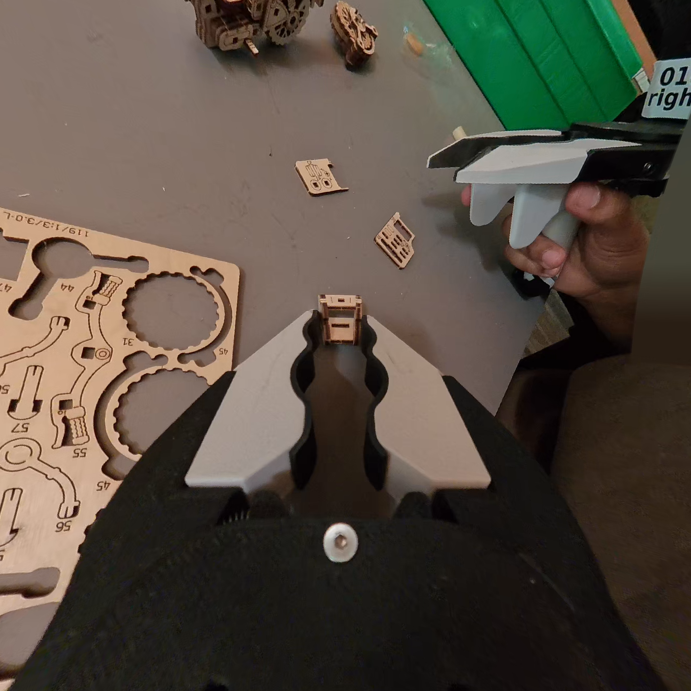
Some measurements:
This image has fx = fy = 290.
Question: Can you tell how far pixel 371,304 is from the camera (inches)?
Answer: 7.1

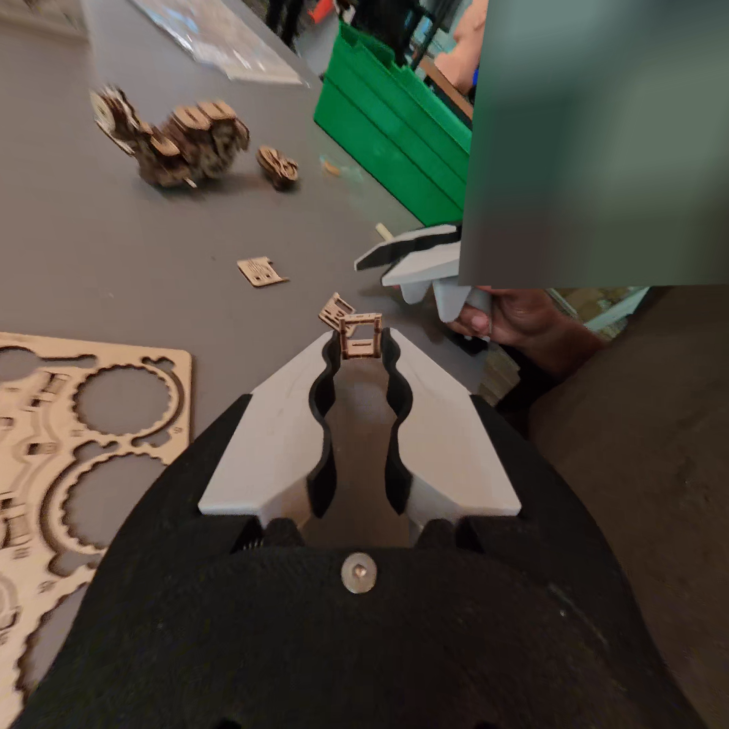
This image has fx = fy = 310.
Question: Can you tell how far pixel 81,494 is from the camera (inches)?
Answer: 4.4

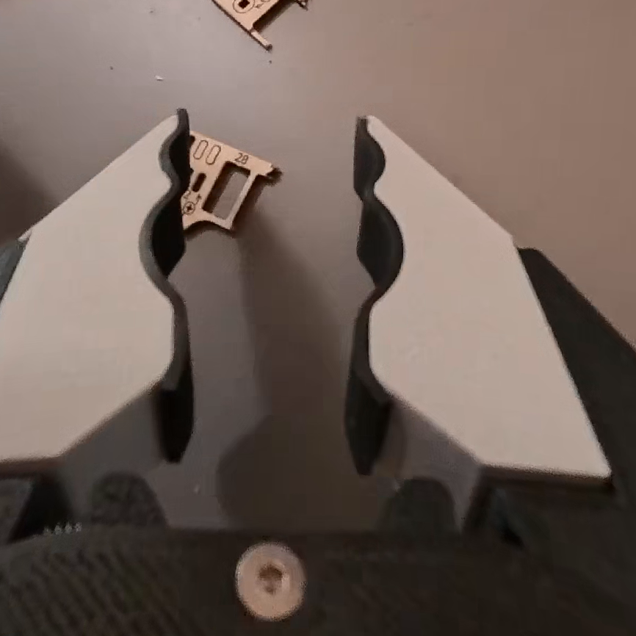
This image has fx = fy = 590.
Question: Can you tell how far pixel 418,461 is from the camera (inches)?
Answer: 3.0

